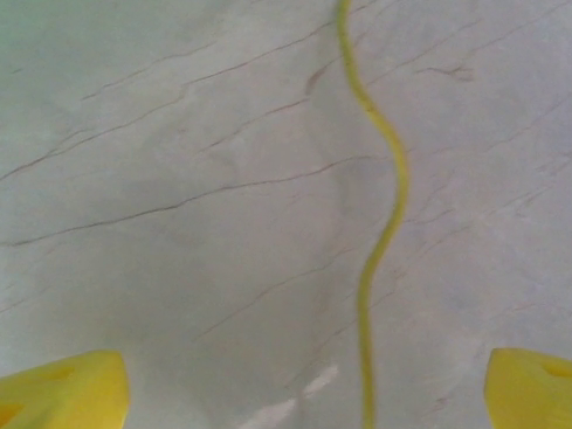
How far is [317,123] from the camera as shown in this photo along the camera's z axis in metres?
0.133

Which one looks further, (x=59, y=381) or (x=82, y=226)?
(x=82, y=226)

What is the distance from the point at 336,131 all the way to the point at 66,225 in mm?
77

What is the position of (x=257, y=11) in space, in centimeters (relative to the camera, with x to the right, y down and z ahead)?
(-0.8, -5.8, 12.8)

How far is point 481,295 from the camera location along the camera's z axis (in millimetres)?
149

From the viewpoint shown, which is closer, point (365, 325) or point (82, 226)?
point (82, 226)

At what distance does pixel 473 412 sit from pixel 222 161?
0.113 m

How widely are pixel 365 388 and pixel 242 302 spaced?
46mm

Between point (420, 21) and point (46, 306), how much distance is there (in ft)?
0.442

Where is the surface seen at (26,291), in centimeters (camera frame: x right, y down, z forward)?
(-6.2, 1.8, 11.2)

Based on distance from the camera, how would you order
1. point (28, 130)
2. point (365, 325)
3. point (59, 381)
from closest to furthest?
point (59, 381)
point (28, 130)
point (365, 325)

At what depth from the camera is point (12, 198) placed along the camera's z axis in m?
0.111

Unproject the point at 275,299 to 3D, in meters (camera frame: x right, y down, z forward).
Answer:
(-0.003, 0.024, 0.129)

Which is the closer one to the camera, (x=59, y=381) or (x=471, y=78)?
(x=59, y=381)

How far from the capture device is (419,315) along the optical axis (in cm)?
14.2

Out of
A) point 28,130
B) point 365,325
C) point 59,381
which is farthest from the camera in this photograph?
point 365,325

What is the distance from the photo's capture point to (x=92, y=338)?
0.382ft

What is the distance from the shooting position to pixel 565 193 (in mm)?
160

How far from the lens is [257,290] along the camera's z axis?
0.420ft

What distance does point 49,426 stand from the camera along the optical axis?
69mm

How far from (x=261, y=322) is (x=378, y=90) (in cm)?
7.7

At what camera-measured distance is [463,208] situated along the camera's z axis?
14.7 centimetres

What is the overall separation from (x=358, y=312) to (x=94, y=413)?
77 millimetres
